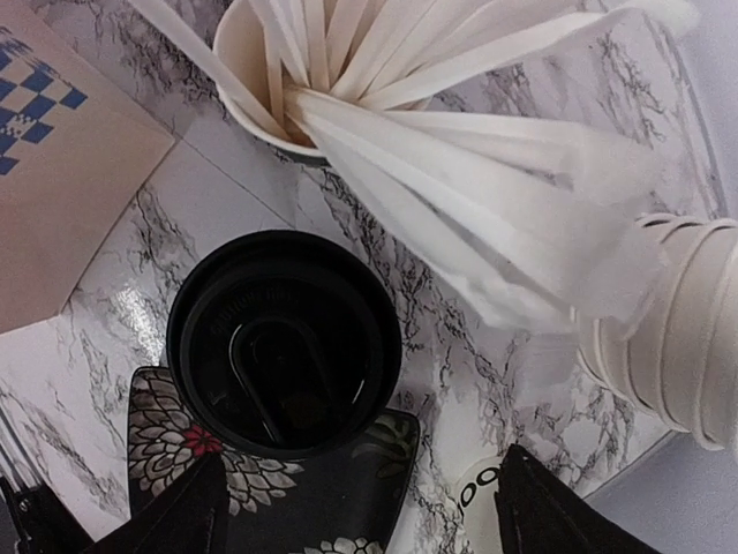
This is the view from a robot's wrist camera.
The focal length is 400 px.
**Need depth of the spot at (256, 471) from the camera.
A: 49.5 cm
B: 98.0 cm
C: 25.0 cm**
C: 25.0 cm

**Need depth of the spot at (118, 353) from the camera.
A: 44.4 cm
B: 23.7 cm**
B: 23.7 cm

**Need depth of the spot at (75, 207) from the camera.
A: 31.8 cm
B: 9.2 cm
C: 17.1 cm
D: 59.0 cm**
C: 17.1 cm

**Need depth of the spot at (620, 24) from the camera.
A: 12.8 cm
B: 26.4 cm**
B: 26.4 cm

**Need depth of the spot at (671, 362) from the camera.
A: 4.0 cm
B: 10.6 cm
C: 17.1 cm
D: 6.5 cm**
B: 10.6 cm

